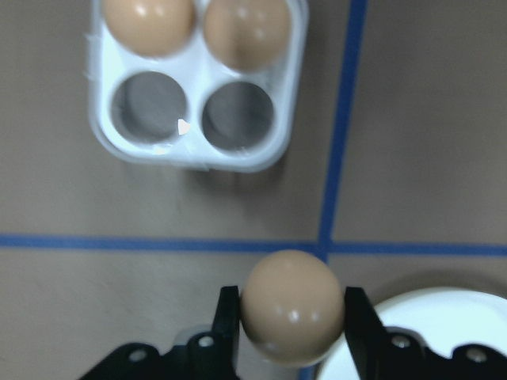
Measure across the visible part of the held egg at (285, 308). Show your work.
Physical size ≈ 3.8 cm
Opposite edges: (241, 308), (344, 308)
Size in pixels = 344 - 241 = 103 px
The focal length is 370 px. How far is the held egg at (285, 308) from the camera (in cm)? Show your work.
Depth = focal length * physical size / size in pixels = 370 * 3.8 / 103 = 13.7 cm
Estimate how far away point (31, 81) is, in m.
0.213
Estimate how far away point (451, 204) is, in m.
0.254
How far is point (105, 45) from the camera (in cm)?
17.9
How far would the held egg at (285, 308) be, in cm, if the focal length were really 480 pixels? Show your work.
Depth = focal length * physical size / size in pixels = 480 * 3.8 / 103 = 17.7 cm
